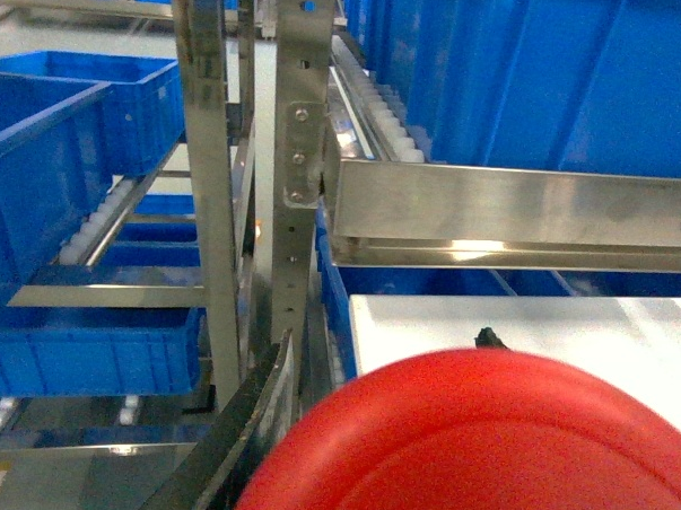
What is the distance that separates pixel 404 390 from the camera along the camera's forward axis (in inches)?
2.52

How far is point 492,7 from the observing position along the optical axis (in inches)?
12.18

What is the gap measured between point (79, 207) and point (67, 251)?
0.084 metres

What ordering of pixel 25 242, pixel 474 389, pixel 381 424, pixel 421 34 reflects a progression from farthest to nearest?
pixel 25 242 > pixel 421 34 > pixel 474 389 > pixel 381 424

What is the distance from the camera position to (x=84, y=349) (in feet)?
2.630

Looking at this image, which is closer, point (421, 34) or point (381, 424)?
point (381, 424)

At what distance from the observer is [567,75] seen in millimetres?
339

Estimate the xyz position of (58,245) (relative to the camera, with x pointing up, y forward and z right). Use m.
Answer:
(0.012, 0.593, -0.368)

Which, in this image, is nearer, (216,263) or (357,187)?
(357,187)

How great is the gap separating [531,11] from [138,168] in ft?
2.322

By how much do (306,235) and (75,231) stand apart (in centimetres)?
34.0

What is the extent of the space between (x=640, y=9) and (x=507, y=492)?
356 millimetres

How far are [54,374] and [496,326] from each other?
782 mm

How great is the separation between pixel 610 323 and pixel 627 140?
218 millimetres

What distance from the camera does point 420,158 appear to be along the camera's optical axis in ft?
1.351

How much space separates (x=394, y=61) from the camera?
567 mm

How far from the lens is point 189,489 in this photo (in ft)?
0.201

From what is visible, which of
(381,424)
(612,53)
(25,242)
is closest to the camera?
(381,424)

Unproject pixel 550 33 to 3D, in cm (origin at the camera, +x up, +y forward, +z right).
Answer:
(15.6, 32.0, 14.7)

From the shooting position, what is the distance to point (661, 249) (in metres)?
0.449

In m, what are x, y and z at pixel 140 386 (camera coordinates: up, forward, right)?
(-0.253, 0.871, -0.383)

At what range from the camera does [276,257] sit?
58.6cm

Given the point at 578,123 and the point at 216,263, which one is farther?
the point at 216,263
